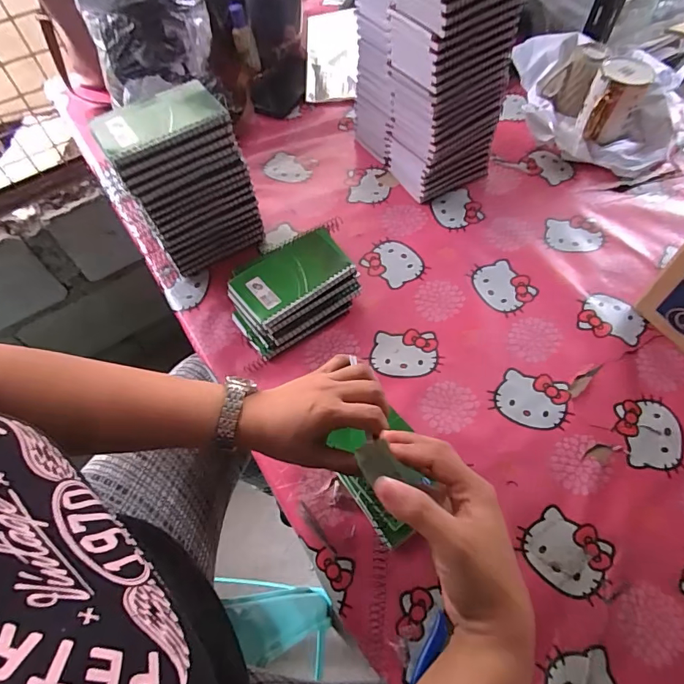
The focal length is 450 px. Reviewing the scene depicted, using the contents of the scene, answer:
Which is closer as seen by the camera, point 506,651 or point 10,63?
point 506,651

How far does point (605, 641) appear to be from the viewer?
0.379 metres

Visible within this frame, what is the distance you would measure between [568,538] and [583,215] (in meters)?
0.460

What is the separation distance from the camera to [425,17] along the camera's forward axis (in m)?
0.503

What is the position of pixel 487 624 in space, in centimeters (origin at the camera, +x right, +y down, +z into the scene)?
(8.8, 17.2, 25.7)

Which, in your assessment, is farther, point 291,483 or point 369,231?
point 369,231

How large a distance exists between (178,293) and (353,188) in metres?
0.304

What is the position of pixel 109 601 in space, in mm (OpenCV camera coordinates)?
(-119, 134, 230)

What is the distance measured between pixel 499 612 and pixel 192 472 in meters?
0.396

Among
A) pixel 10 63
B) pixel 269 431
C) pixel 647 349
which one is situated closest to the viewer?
pixel 269 431

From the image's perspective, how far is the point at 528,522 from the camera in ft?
1.442

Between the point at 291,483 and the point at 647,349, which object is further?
the point at 647,349

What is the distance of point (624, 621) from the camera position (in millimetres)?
386

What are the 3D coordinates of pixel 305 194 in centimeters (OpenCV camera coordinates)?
(-5.5, -22.5, 71.5)

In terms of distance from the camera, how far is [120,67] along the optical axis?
27.25 inches

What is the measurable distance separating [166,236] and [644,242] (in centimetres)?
64.5

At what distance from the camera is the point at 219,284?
24.62 inches

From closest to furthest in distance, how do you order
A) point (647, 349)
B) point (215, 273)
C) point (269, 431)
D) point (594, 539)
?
point (269, 431), point (594, 539), point (647, 349), point (215, 273)

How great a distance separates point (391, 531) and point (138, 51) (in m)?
0.718

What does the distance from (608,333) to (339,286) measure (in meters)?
0.339

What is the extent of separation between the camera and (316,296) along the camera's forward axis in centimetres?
53.8

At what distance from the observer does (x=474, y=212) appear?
668 millimetres

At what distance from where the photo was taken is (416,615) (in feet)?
1.325
